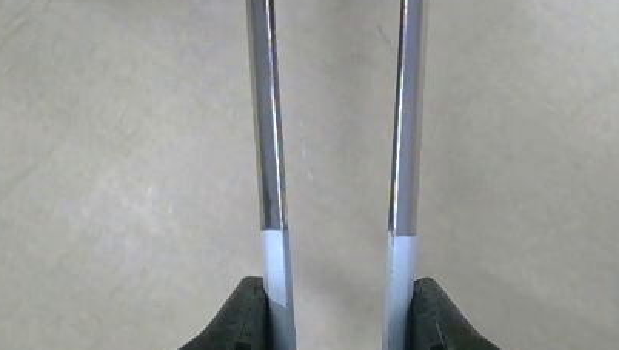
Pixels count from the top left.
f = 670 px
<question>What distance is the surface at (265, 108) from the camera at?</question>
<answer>Looks like 19.5cm.</answer>
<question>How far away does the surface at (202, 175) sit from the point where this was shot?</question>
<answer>Close to 20.0cm.</answer>
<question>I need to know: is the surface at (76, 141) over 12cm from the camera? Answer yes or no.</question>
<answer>yes</answer>
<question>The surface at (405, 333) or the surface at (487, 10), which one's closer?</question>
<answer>Closer: the surface at (405, 333)</answer>
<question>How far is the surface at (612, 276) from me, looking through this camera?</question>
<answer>Roughly 18.5cm from the viewpoint.</answer>
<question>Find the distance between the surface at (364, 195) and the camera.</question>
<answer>It's about 19.4cm away.</answer>
